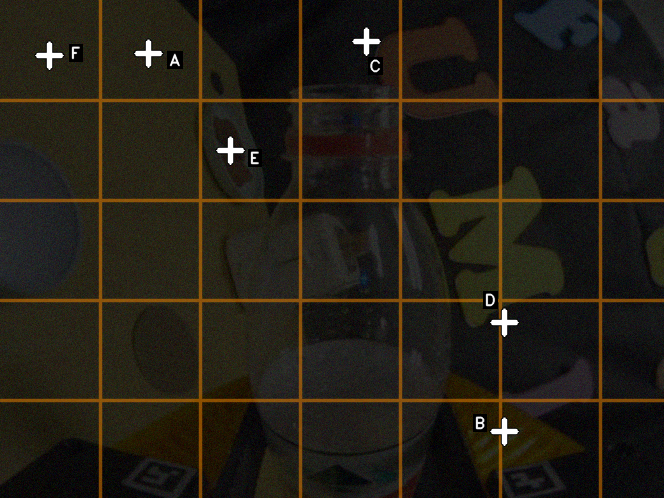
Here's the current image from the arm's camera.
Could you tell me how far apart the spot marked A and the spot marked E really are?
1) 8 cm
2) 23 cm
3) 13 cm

2)

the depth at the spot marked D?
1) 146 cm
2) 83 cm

2)

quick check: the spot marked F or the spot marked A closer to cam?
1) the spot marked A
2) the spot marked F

2)

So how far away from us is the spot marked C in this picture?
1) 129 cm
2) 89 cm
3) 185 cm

2)

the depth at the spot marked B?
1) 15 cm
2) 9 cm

2)

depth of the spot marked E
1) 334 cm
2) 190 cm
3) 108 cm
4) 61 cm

4)

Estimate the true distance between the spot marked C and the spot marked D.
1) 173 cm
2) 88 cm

2)

